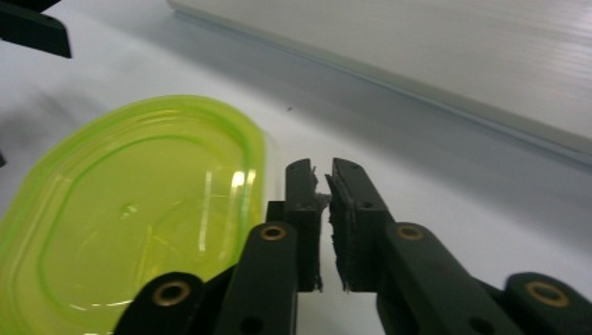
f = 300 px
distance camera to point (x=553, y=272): 5 inches
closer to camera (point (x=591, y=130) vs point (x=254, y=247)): point (x=254, y=247)
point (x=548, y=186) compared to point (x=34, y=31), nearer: point (x=548, y=186)
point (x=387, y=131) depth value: 7 inches
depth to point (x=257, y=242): 3 inches
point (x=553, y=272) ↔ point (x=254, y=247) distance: 5 inches
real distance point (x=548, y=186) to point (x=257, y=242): 6 inches
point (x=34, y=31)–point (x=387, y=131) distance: 9 inches
